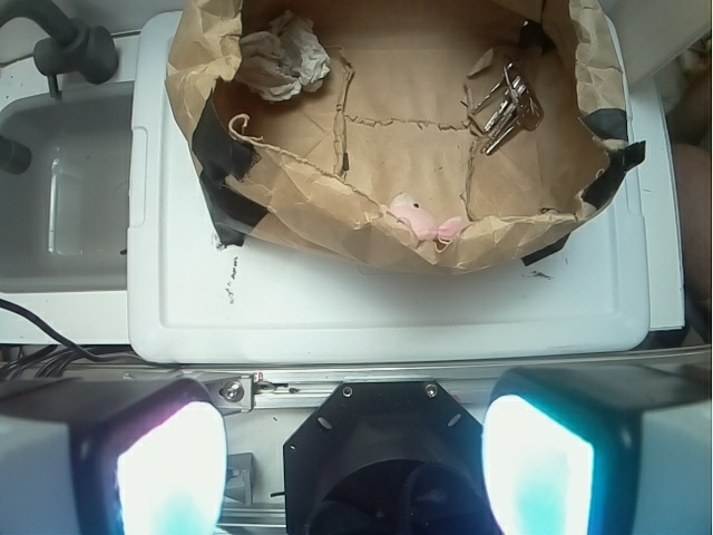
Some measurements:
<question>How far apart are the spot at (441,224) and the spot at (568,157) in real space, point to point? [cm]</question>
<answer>10.6 cm</answer>
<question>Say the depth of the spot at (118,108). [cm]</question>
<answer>32.5 cm</answer>
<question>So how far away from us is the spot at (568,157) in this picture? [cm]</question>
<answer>26.4 cm</answer>
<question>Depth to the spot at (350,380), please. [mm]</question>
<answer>270 mm</answer>
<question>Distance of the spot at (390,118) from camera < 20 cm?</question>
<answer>No</answer>
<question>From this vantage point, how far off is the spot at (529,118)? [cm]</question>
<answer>27.8 cm</answer>
